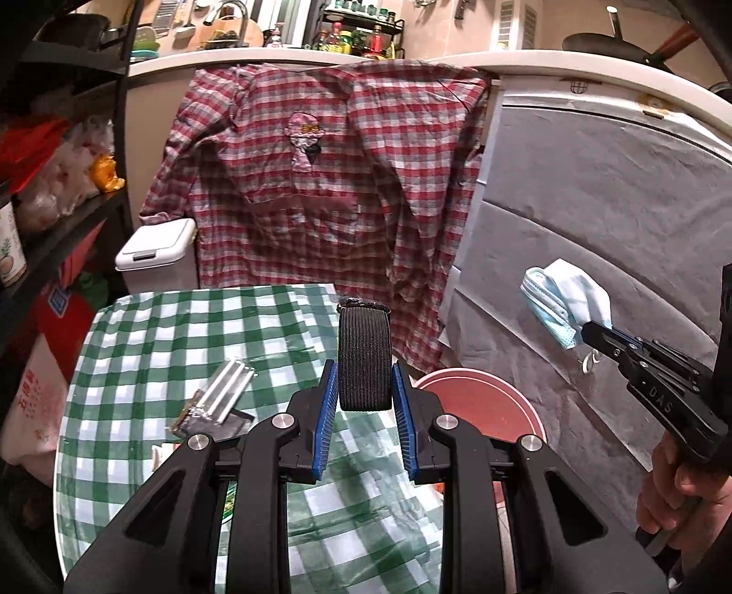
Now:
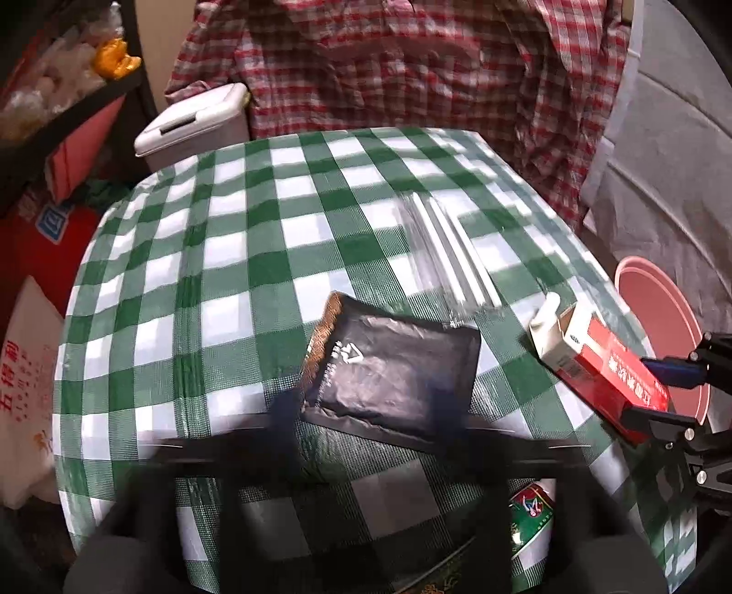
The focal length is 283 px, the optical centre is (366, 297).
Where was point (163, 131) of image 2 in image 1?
[134, 259]
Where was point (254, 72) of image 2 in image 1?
[200, 214]
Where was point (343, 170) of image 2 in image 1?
[225, 322]
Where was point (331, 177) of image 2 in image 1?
[218, 325]
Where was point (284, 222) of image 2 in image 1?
[187, 350]
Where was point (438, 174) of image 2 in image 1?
[276, 327]
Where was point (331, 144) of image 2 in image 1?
[225, 300]
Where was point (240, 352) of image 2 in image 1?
[160, 405]
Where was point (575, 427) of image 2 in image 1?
hidden
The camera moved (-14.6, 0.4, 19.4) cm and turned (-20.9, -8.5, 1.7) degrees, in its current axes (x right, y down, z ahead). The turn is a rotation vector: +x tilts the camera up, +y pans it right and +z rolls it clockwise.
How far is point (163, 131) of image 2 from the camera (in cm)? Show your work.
Same point in image 1: (134, 259)
Lens distortion: too large to triangulate
Depth by eye ≈ 28.9 cm
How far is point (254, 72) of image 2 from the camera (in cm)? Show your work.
Same point in image 1: (200, 214)
Lens distortion: too large to triangulate
Depth by eye ≈ 39.7 cm
